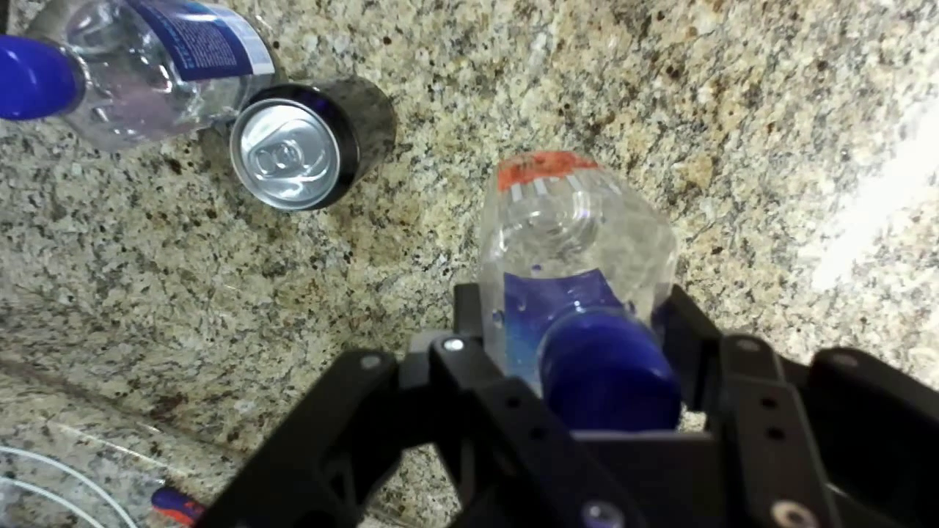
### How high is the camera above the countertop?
14.8in

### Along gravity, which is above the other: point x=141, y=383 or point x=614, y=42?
Point x=141, y=383

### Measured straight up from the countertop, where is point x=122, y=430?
4.1in

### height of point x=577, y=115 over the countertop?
0.0in

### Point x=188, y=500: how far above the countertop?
4.7in

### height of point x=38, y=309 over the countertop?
0.7in

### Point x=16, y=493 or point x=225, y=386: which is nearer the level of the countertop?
Point x=225, y=386

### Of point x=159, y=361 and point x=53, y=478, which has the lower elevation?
Point x=159, y=361

